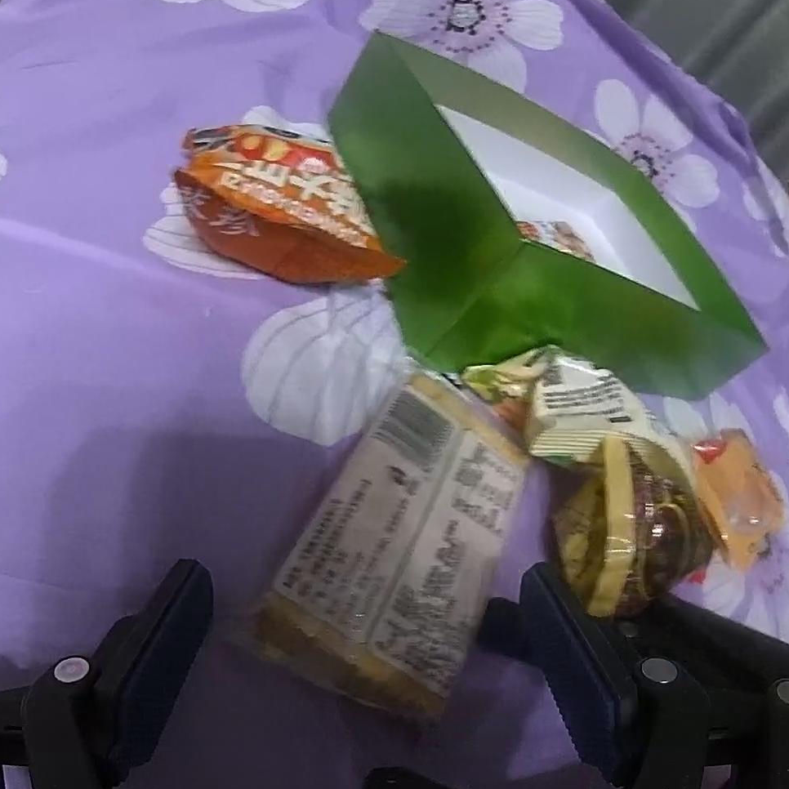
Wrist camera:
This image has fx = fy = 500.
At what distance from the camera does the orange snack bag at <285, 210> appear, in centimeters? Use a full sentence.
Relative to the camera, the orange snack bag at <285, 210> sits at a depth of 14.8cm.
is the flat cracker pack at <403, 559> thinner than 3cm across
no
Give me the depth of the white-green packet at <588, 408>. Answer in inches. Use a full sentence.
The distance from the camera to the white-green packet at <588, 408> is 6.7in.
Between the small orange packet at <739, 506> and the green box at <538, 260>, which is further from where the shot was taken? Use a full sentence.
For the green box at <538, 260> versus the small orange packet at <739, 506>, the deeper object is the small orange packet.
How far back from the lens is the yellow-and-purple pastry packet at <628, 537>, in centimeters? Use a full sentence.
Along the camera's viewing axis, the yellow-and-purple pastry packet at <628, 537> is 14.1cm out.
